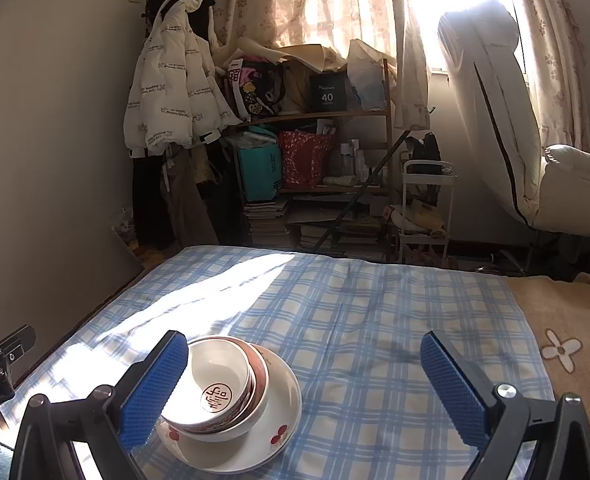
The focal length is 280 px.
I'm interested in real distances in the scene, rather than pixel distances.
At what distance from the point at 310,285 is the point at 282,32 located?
132.0 cm

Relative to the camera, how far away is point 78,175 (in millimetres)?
984

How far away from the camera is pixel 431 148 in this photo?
2.700 feet

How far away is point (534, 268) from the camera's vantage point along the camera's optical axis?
0.879 metres

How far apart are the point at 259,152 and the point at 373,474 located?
1.119 m

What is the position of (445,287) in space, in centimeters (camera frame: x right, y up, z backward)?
(29.4, -9.0, -48.0)

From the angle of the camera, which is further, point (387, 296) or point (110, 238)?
point (110, 238)

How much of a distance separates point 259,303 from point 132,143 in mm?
896

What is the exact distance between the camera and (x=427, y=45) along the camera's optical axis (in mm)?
911

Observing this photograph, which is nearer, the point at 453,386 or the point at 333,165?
the point at 453,386

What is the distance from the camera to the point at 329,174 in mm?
1230

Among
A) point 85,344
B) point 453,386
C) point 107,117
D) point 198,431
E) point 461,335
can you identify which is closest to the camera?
point 453,386

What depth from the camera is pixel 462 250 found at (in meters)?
1.327

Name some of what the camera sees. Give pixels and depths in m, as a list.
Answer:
- plate (281, 413): 0.289 m

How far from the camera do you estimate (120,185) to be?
120.6 cm

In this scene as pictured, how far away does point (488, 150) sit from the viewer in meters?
0.678

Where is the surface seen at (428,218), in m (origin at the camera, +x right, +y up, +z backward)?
(0.490, 0.084, -0.933)

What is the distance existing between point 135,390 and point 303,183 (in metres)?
1.161
